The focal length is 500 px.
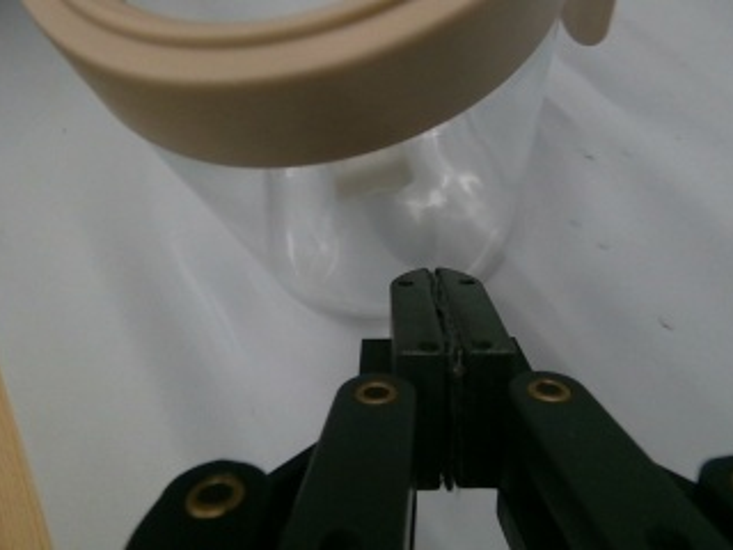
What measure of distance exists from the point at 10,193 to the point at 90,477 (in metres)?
0.106

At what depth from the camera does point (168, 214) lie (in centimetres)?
16.3

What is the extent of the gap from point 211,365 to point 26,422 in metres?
0.056

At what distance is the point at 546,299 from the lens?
0.432 feet

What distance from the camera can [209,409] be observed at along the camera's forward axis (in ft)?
0.446

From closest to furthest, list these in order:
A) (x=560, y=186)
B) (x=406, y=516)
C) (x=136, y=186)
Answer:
1. (x=406, y=516)
2. (x=560, y=186)
3. (x=136, y=186)

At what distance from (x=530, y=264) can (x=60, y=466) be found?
0.455 ft

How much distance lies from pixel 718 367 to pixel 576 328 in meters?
0.034

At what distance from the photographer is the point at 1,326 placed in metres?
0.158

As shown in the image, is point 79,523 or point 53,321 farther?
point 53,321

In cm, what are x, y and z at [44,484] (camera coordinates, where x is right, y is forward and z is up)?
(-8.5, 13.6, -5.6)

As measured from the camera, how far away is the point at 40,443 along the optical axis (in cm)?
14.1

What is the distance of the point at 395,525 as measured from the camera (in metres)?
0.048

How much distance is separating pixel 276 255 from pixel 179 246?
32 millimetres

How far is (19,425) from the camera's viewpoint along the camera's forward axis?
0.473 ft

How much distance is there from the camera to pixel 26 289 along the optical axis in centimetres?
16.2

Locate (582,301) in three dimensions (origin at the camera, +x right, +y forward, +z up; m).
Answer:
(0.058, 0.130, -0.007)

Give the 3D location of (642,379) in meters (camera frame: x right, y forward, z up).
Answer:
(0.068, 0.120, -0.026)

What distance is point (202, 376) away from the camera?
0.140 m

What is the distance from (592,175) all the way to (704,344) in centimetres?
5.5

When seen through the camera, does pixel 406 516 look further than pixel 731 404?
No

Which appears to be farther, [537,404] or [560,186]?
[560,186]

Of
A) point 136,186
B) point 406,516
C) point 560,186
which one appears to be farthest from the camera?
point 136,186
